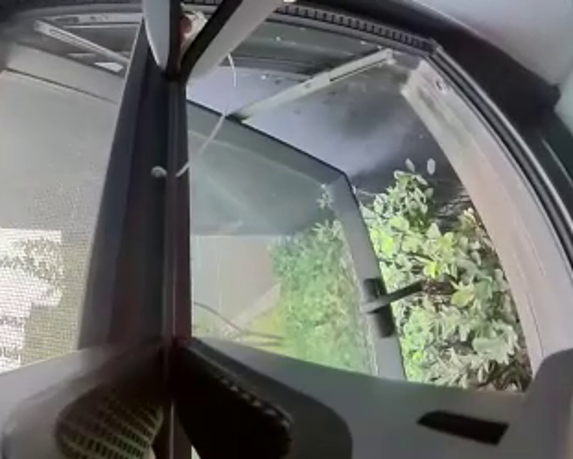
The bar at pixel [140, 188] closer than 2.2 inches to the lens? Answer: No
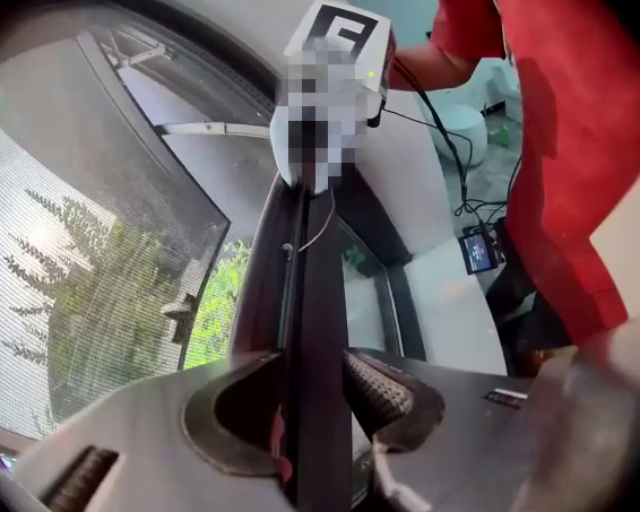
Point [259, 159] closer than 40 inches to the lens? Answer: Yes
